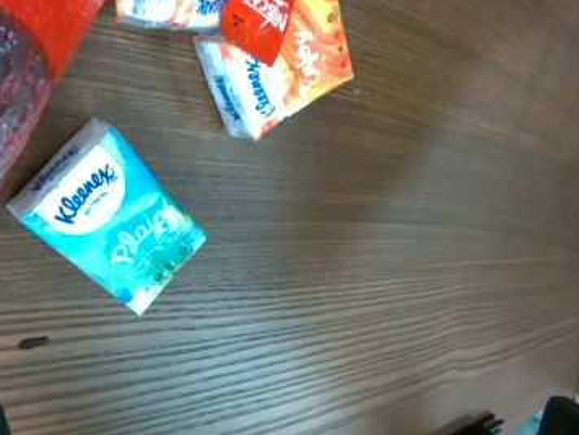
The maximum extent of the teal tissue pack is roughly 72mm.
The teal tissue pack has a width of 49mm.
The distance between the lens and the teal tissue pack is 209mm.
